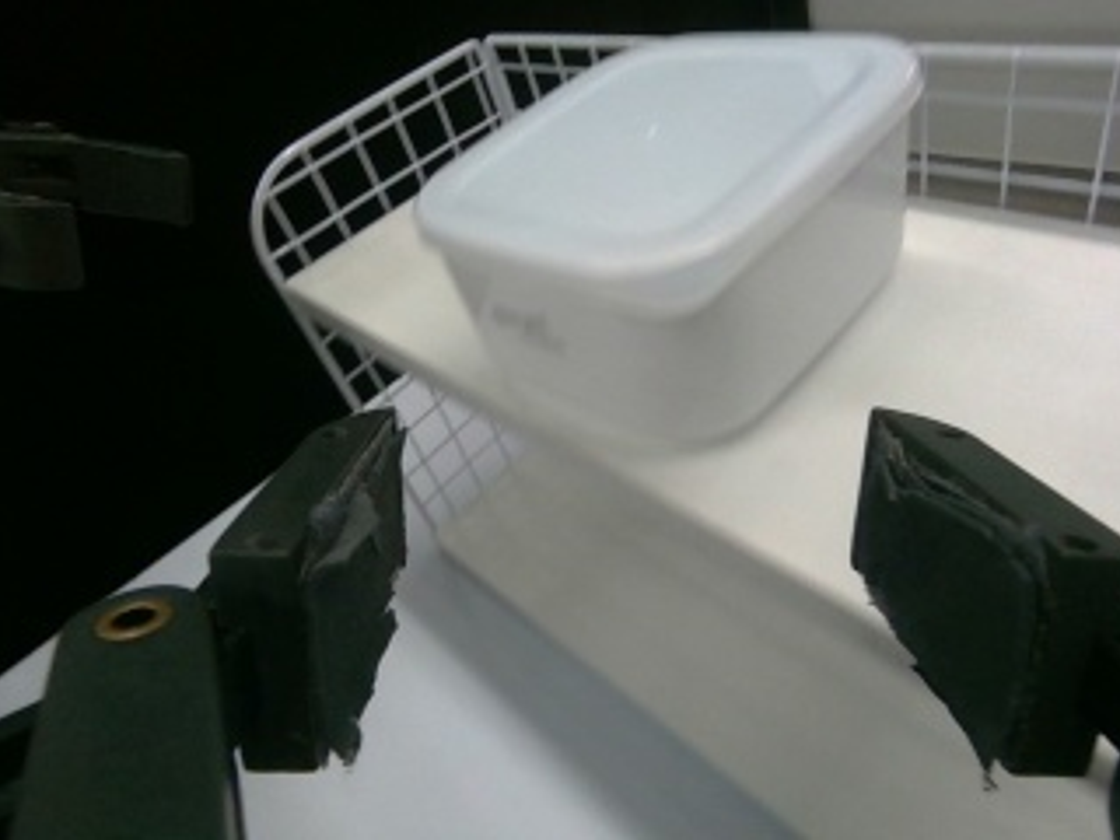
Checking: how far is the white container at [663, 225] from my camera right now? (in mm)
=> around 182 mm
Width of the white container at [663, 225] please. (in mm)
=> around 140 mm
